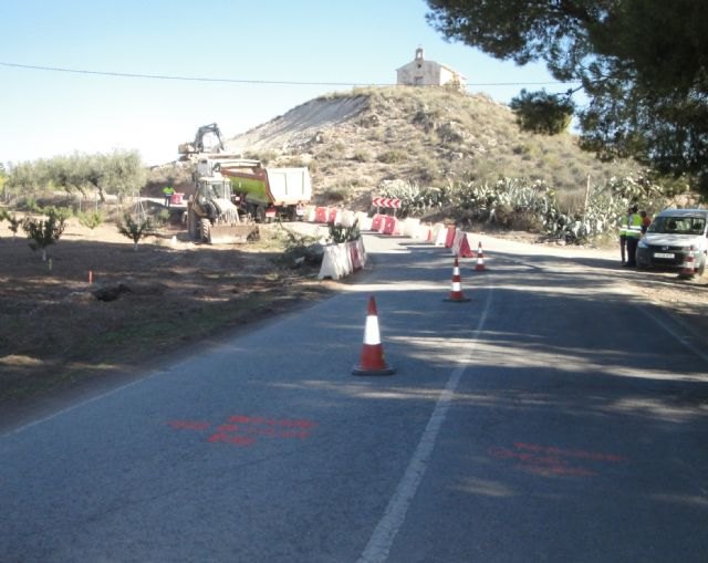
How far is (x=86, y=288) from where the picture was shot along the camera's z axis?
60.6 ft

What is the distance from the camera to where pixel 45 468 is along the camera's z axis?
6.14 meters

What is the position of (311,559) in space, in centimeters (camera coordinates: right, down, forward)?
(-23, 150, 451)

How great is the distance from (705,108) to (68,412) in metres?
12.4

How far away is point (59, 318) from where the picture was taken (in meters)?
14.4

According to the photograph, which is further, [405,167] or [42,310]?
[405,167]

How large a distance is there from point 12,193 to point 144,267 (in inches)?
2230

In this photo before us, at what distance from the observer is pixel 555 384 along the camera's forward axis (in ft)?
30.6

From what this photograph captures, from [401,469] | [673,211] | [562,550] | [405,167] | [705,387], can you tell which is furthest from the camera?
[405,167]

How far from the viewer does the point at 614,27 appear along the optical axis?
13.3m

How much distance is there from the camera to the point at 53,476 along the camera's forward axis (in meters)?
5.96

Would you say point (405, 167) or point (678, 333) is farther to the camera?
point (405, 167)

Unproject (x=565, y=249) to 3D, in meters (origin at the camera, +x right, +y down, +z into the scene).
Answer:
(8.63, -1.31, 34.00)

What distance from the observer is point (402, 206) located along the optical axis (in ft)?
168

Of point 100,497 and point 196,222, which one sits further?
point 196,222

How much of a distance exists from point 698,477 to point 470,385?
3.26m

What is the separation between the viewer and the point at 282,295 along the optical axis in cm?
1825

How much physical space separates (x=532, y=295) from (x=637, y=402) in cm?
949

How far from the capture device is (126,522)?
5.03 meters

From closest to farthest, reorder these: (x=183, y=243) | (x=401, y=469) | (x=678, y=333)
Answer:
(x=401, y=469) → (x=678, y=333) → (x=183, y=243)

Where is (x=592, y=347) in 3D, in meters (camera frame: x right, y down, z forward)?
(3.38, 0.94, 11.84)

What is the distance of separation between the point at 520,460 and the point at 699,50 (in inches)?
274

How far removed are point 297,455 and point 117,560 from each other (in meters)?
2.13
